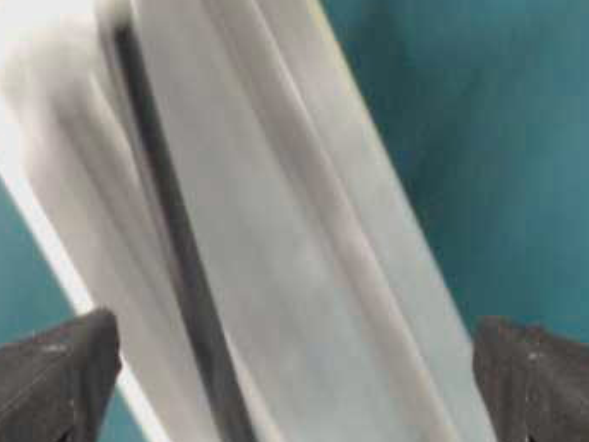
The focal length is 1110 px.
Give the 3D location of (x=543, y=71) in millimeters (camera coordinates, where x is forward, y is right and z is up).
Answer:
(228, 50, 30)

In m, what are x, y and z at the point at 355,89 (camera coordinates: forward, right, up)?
(0.209, 0.011, 0.024)

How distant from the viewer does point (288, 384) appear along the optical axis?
209 mm

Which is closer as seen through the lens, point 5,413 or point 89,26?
point 5,413

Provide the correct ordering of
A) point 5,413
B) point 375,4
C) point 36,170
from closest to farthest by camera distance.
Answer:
point 5,413 → point 36,170 → point 375,4

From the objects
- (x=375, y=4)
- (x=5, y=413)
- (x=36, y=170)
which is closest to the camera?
(x=5, y=413)

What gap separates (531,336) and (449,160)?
0.09 meters

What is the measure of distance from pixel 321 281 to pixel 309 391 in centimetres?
2.1

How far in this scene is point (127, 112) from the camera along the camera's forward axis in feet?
0.64

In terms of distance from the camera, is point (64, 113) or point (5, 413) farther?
point (64, 113)

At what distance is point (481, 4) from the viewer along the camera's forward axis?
223 millimetres

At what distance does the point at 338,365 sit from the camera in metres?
0.21

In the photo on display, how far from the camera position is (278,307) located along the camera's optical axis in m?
0.21

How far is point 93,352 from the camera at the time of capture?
13.7 cm

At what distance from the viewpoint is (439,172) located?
226 mm

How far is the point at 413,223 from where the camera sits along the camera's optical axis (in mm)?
214

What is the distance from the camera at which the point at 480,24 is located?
223 mm

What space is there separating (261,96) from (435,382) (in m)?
0.06

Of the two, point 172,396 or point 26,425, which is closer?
point 26,425

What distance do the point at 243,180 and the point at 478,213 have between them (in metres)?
0.05

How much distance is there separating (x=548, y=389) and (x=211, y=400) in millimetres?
90

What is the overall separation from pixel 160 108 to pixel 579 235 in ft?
0.31

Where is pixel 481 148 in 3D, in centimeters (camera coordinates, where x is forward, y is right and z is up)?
(22.7, 3.8, 1.5)
